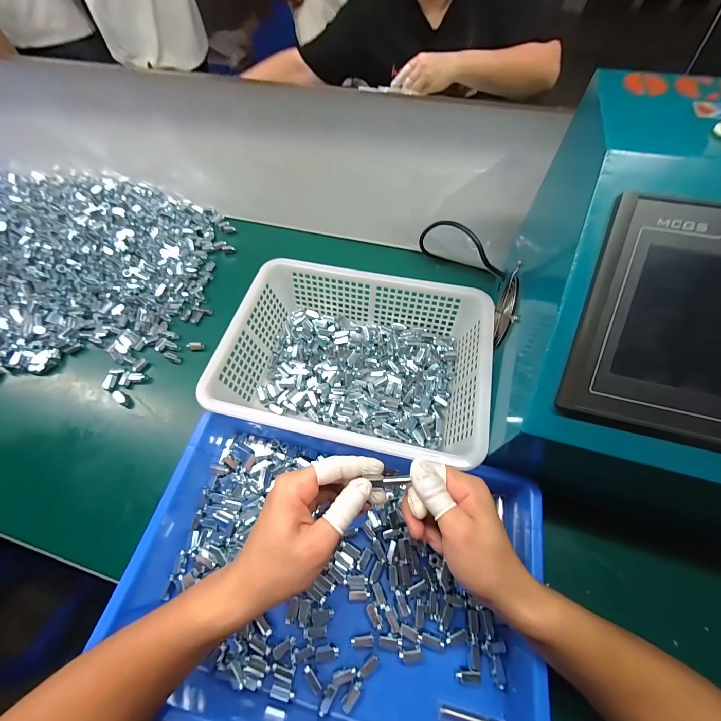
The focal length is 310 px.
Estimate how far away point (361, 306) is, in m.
0.370
